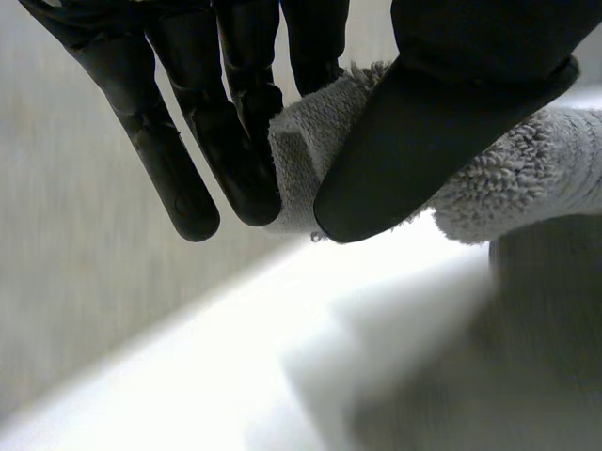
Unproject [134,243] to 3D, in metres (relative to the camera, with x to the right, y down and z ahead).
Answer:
(-0.288, 0.026, 0.632)

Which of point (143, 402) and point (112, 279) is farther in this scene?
point (112, 279)

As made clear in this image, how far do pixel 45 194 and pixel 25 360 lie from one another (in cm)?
27.0

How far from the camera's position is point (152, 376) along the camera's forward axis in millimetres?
489

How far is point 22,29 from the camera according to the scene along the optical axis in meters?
0.55

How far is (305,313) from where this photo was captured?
0.47 m

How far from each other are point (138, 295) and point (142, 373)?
170mm

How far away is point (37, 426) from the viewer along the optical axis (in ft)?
1.67

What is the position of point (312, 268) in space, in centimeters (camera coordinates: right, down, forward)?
(1.7, 6.2, 57.8)

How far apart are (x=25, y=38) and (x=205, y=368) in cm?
55.4

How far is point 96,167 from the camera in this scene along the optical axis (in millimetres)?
601

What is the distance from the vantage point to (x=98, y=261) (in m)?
0.61

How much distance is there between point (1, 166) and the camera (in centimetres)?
55.5

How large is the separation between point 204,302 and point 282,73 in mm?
447

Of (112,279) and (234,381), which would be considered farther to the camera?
(112,279)

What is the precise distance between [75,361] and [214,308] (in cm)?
25.6

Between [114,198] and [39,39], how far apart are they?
25.9cm

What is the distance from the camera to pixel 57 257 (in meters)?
0.59

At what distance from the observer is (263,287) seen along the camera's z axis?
0.59 meters

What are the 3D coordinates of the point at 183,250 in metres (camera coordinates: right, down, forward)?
(-0.212, 0.039, 0.663)
